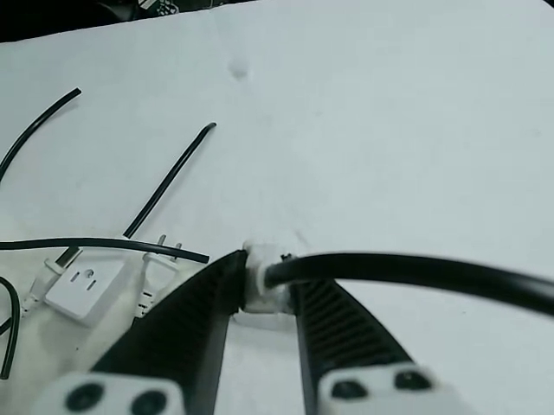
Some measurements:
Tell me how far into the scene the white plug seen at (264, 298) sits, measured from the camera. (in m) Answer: Approx. 0.124 m
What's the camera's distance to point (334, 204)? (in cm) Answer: Approx. 27.8 cm
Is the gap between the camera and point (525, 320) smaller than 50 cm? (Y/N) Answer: Y
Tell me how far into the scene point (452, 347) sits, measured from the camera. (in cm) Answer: Approx. 22.6 cm
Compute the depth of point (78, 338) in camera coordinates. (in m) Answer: Approx. 0.231 m
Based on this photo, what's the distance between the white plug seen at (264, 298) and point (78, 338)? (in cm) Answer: Approx. 16.1 cm
